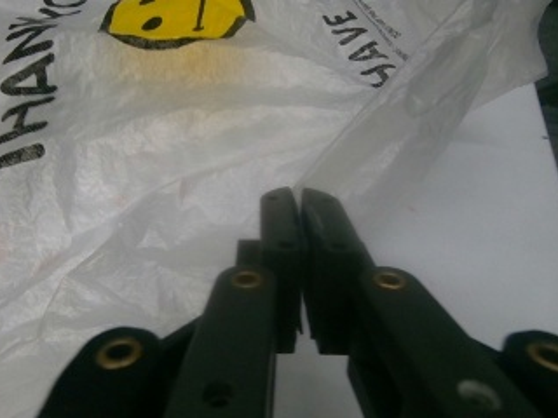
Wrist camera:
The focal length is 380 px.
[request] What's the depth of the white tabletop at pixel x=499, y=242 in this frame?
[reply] 6.3 inches
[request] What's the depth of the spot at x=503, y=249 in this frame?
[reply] 6.3 inches
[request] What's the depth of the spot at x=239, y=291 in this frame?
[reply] 2.7 inches
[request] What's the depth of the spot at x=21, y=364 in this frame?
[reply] 4.3 inches
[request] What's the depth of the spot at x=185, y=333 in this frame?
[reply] 2.6 inches
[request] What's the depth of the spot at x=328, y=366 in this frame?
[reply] 5.1 inches
